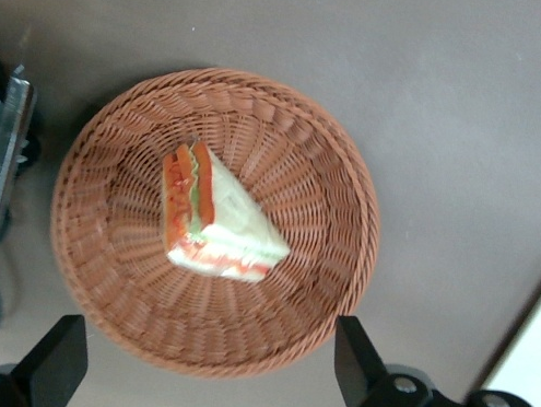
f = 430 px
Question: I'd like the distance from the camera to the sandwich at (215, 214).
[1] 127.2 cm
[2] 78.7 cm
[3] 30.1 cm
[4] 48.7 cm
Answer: 3

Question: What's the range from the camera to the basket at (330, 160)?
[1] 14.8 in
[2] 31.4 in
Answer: 1

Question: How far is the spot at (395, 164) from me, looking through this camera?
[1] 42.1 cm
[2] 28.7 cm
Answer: 1

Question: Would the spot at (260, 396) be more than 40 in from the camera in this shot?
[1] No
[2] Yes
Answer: 1

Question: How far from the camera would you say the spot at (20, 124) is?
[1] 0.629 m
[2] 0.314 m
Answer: 2

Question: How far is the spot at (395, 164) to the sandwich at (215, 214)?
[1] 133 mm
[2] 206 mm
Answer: 2

